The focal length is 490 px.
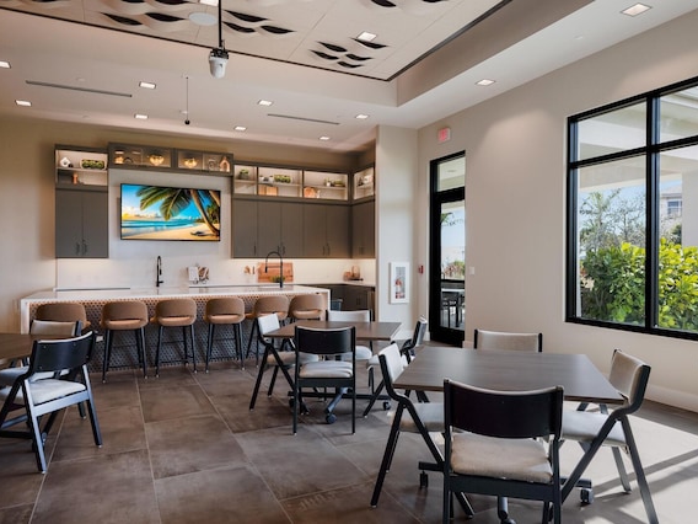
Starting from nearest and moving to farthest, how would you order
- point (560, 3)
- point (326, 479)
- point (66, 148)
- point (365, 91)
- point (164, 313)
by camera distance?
point (326, 479) < point (560, 3) < point (164, 313) < point (365, 91) < point (66, 148)

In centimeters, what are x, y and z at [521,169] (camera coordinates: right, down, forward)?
(222, -119, 627)

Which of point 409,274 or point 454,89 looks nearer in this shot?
point 454,89

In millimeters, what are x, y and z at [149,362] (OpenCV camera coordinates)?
(-2478, 1245, 6232)

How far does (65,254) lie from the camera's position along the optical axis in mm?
8070

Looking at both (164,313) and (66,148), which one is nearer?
(164,313)

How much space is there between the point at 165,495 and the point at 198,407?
1742mm

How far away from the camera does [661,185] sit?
4777 mm

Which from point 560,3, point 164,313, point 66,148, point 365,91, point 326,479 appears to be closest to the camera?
point 326,479

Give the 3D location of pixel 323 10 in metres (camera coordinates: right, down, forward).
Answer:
(-0.23, -2.29, 4.52)

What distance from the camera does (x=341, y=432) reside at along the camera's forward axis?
3919mm

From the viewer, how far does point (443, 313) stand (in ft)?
26.7

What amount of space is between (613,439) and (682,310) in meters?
2.78

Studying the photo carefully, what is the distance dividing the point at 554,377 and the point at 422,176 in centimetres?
604

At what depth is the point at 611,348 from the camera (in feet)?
16.9

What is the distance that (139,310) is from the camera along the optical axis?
5.73m

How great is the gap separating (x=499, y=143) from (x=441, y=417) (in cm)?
484

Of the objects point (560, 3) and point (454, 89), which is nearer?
point (560, 3)

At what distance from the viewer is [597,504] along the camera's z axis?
2686 millimetres

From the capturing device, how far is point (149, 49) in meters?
5.63

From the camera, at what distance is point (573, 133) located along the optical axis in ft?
18.6

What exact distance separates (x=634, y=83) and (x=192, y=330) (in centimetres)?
563

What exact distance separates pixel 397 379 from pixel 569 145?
437 cm
